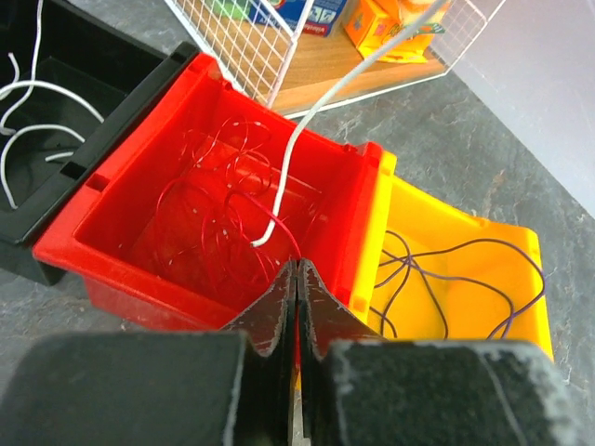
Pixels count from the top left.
closer one? the surface at x=436, y=294 / the surface at x=126, y=216
The surface at x=126, y=216.
What is the depth value of the surface at x=356, y=248?
7.0in.
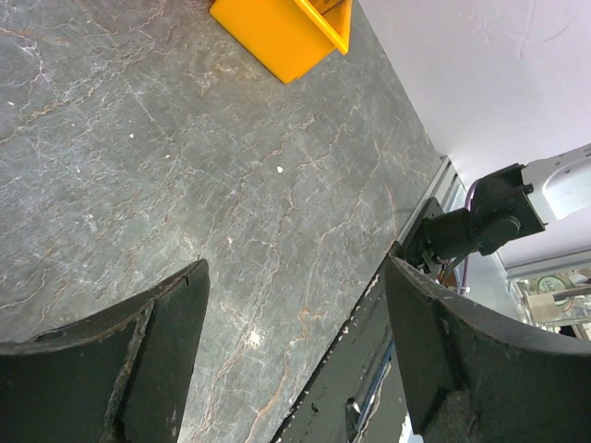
closer one? the surface at x=505, y=384 / the surface at x=569, y=251
The surface at x=505, y=384.
What is the depth value of the surface at x=513, y=71?
25.1in.
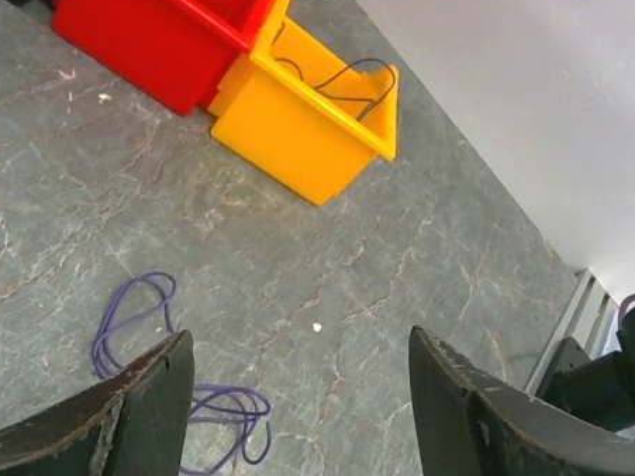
closer one? the surface at x=192, y=190 / the surface at x=158, y=320
The surface at x=158, y=320.
What is the depth value of the surface at x=173, y=403?
4.8in.
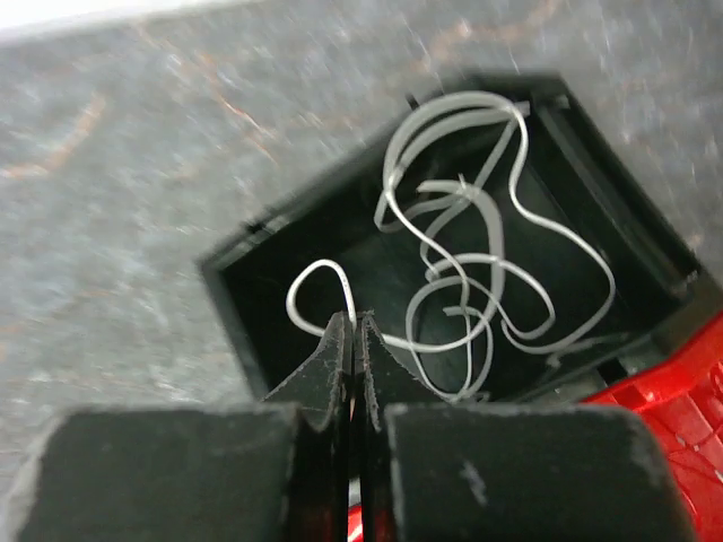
closer one? the surface at x=525, y=197 / the surface at x=357, y=67
The surface at x=525, y=197.
What is the depth value of the surface at x=270, y=330?
8.0in.
